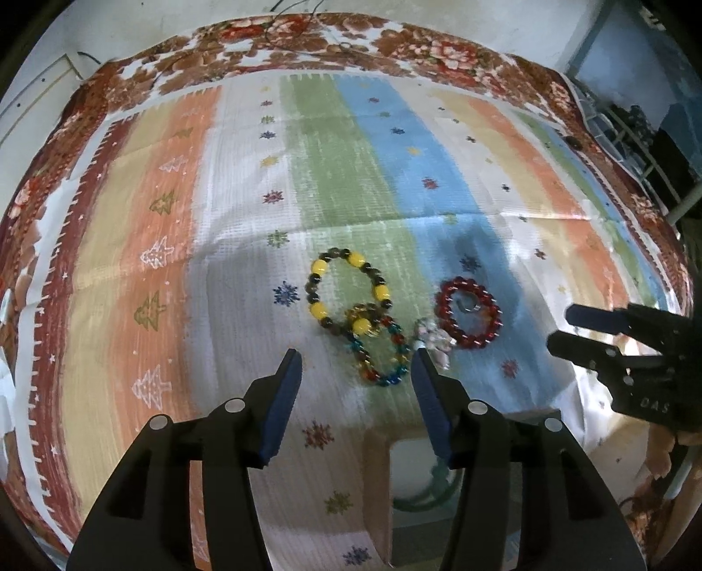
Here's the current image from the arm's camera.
For this image, determine the depth of point (x=481, y=210).
Answer:
around 0.311 m
Compute the depth of the cloth seen at (x=360, y=167) in camera coordinates.
Answer:
around 0.305 m
Give me the depth of point (x=327, y=275).
Answer:
around 0.240 m
How far back from the lens is point (x=248, y=106)?
Answer:
around 0.340 m
